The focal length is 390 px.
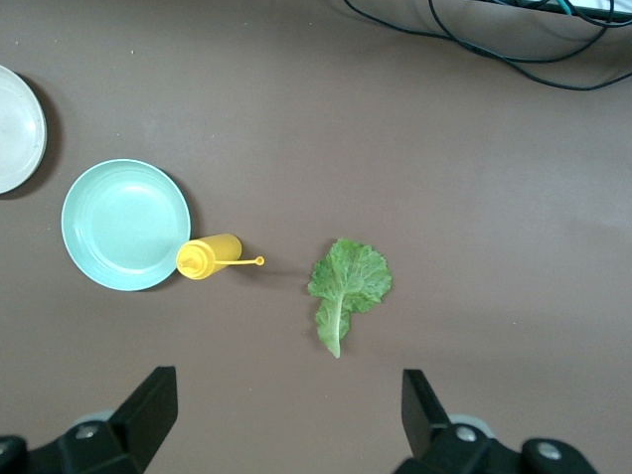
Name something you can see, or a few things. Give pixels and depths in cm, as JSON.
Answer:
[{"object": "beige plate", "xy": [13, 128], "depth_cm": 58.0}, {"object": "green lettuce leaf", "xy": [348, 281], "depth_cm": 57.7}, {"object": "yellow squeeze bottle", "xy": [210, 255], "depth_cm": 45.5}, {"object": "mint green plate", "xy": [124, 226], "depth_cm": 59.4}]

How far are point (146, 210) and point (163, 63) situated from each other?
225mm

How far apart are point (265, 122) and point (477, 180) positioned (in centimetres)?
33.1

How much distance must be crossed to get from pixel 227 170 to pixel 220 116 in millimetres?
81

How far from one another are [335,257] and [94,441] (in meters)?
0.479

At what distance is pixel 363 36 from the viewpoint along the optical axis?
56.7 cm

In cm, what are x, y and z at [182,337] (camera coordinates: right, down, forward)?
(-21.4, 16.0, 61.3)

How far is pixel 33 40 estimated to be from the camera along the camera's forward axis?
586 mm

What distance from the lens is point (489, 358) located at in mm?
597

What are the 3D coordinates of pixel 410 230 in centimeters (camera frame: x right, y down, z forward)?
(14.5, -1.1, 58.7)

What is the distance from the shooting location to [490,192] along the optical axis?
1.896ft

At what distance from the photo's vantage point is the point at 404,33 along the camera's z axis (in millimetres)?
565

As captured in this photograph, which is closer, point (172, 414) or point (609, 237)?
point (172, 414)

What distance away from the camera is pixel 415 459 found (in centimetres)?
8.9

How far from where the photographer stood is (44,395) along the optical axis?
2.065ft

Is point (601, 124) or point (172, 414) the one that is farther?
point (601, 124)

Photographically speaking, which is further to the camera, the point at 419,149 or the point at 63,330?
the point at 63,330

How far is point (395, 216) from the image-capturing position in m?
0.586
